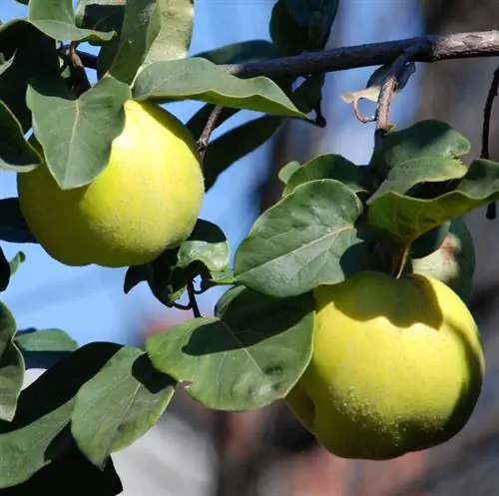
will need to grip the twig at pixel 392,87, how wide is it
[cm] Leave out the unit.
0.6
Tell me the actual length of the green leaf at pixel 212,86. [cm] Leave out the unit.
7.0
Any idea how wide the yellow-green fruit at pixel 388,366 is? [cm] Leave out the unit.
8.3
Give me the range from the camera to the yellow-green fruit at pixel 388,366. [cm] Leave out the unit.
68.0
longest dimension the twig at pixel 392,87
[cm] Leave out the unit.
4.4
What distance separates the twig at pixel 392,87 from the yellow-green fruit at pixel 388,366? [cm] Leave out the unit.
12.7
